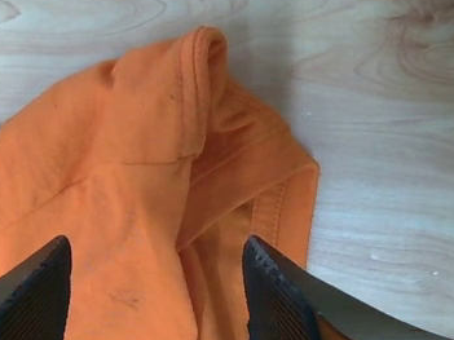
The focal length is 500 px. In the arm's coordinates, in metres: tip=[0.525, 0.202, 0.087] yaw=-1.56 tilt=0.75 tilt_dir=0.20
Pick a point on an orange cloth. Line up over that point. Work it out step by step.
Orange cloth: pixel (145, 158)
Going straight down, the gripper lands at: (172, 232)
Error right in the picture: about -0.008 m
Error up in the picture: about 0.027 m
Picture right, in the arm's axes = (cos(yaw), sin(yaw)) = (cos(-1.56), sin(-1.56)) = (0.011, -1.000)
Picture up, in the arm's axes = (-sin(yaw), cos(yaw)) = (1.000, 0.011)
Move = error right * picture right + error up * picture up = -0.008 * (0.011, -1.000) + 0.027 * (1.000, 0.011) = (0.027, 0.008) m
Target = tip + move = (0.525, 0.202) + (0.027, 0.008) = (0.552, 0.210) m
Length of the move = sqrt(0.027^2 + 0.008^2) = 0.028 m
Lined up already (within 0.02 m)? 0.028 >= 0.02, so no
